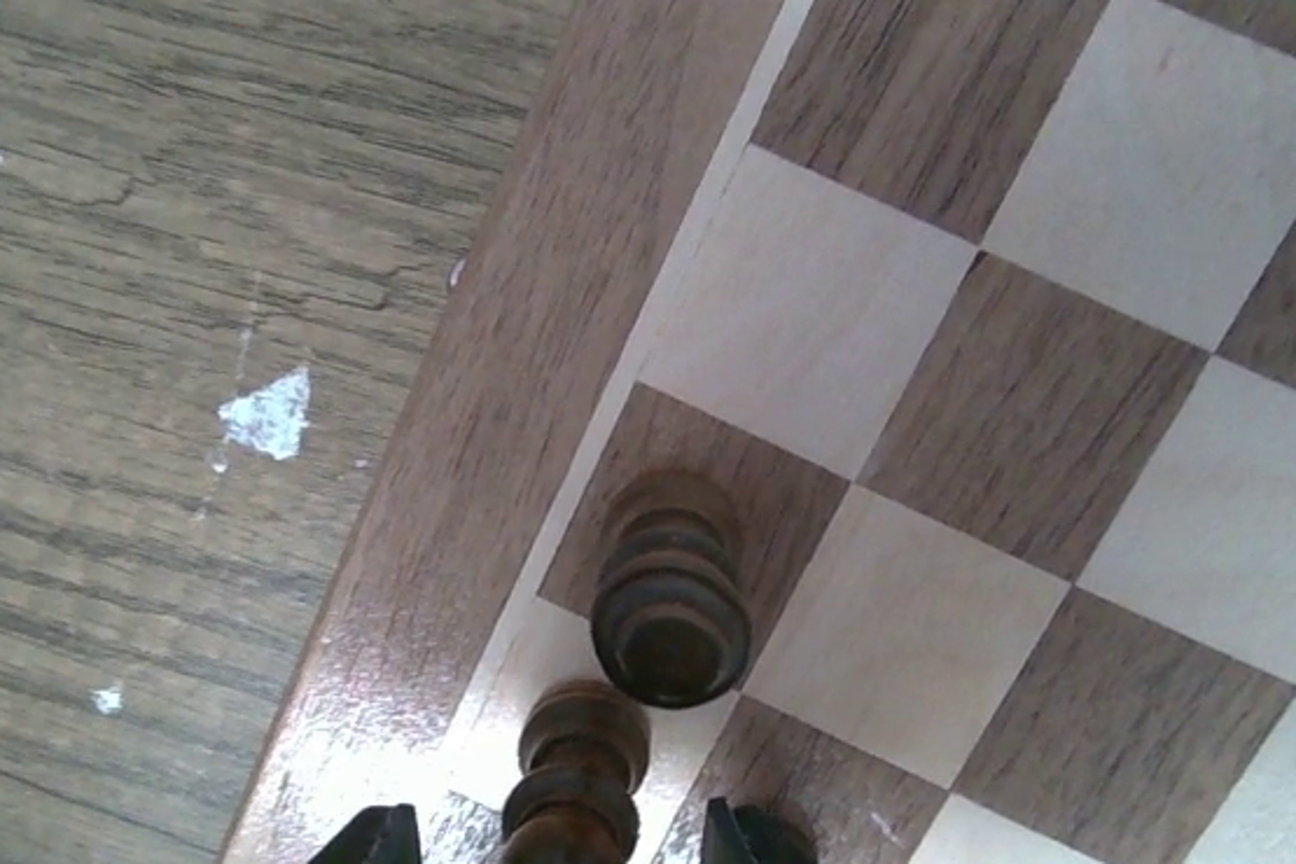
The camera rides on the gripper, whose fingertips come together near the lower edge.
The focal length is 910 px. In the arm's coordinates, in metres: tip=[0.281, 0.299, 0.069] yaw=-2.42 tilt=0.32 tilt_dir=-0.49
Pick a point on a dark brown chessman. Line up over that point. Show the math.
Dark brown chessman: pixel (671, 624)
Going straight down, the gripper lands at: (559, 861)
Gap right in the image: about 0.011 m
Gap up in the image: about 0.030 m
Image right, in the arm's axes = (cos(yaw), sin(yaw)) = (cos(-2.42), sin(-2.42)) = (-0.751, -0.661)
Image up, in the arm's axes = (-sin(yaw), cos(yaw)) = (0.661, -0.751)
Move = gap right * image right + gap up * image up = 0.011 * (-0.751, -0.661) + 0.030 * (0.661, -0.751) = (0.012, -0.030) m
Goal = tip + move = (0.281, 0.299) + (0.012, -0.030) = (0.293, 0.269) m
Length of the move = sqrt(0.012^2 + (-0.030)^2) = 0.032 m
Lined up before the move (within 0.02 m)? 0.032 >= 0.02, so no
